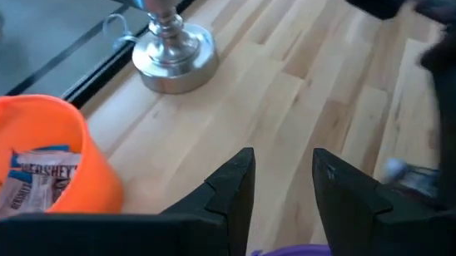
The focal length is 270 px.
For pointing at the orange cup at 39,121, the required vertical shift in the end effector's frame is down.
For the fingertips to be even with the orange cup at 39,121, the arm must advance 15.9 cm.
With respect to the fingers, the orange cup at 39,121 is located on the left.
